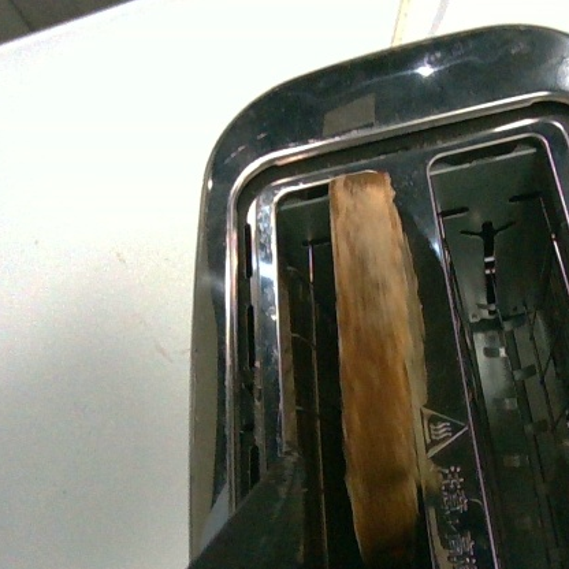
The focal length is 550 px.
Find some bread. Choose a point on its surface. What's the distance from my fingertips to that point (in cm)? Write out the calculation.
Where the fingertips would meet: at (402, 455), depth ≈ 10.0 cm
Bread: at (376, 395), depth ≈ 12.6 cm
Forward = object depth - fingertip depth = 12.6 - 10.0 = 2.6 cm
Right of the fingertips ≈ -0.4 cm
Down from the fingertips ≈ -0.8 cm
Straight-line distance = √(forward² + right² + down²) = √(2.6² + (-0.4)² + (-0.8)²) = 2.7 cm
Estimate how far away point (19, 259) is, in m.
0.463
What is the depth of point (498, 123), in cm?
17.6
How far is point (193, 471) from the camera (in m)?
0.158
